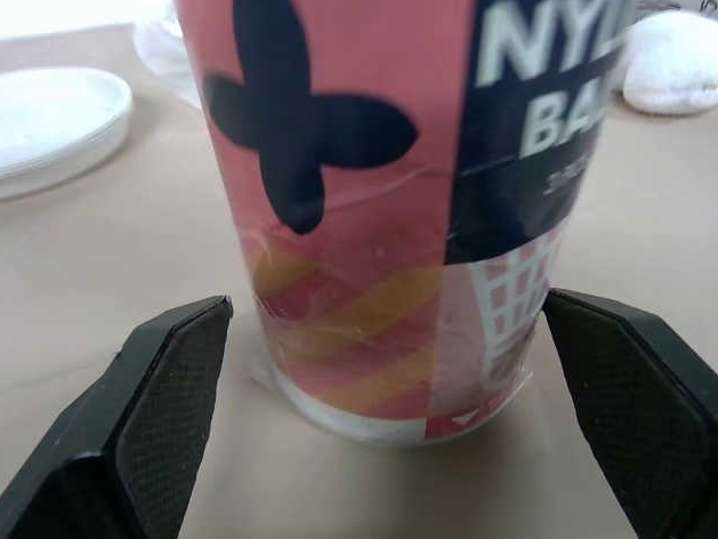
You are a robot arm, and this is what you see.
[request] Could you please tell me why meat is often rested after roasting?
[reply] Resting lets the juices settle back through the meat, so less is lost when it is carved.
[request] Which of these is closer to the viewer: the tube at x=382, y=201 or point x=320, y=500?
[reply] the tube at x=382, y=201
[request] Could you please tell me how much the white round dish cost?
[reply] Sorry, I can't tell its price from the photo.
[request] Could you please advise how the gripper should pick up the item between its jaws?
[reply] Close both jaws gently and evenly around its lower sides, then lift it straight up so it isn't crushed or tipped.
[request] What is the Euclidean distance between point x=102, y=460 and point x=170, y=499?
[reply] 1.8cm
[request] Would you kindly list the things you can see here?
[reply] A printed tube, a white round dish, a fluffy white item, clear plastic and gripper jaws.
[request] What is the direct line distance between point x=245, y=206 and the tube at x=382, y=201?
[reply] 2.3cm
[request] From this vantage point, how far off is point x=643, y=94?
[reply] 19.9cm
